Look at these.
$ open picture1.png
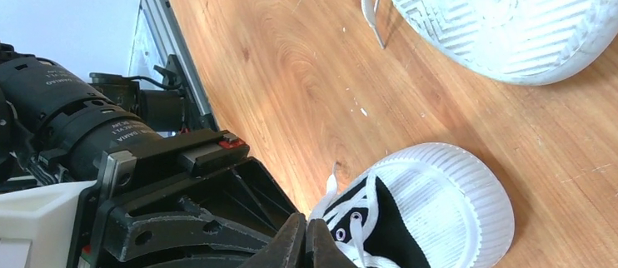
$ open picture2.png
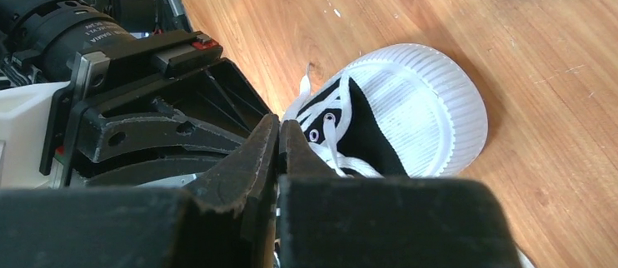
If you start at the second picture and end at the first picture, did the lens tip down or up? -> up
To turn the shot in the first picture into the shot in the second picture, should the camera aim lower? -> yes
